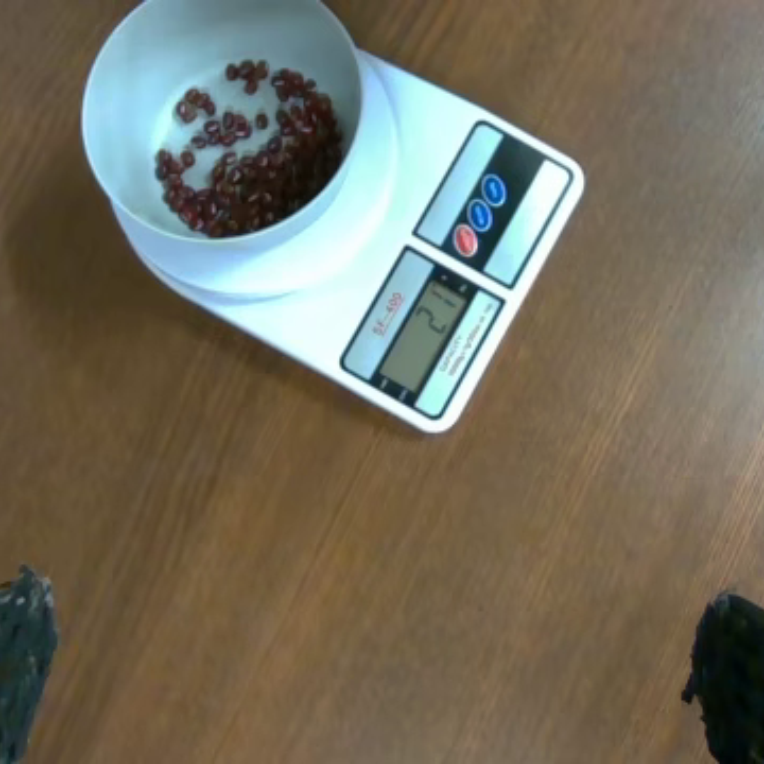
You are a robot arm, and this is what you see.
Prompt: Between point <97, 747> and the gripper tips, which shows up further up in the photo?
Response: the gripper tips

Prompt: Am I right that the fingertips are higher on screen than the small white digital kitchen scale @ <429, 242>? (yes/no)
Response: no

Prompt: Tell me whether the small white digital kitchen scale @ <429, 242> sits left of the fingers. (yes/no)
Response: no

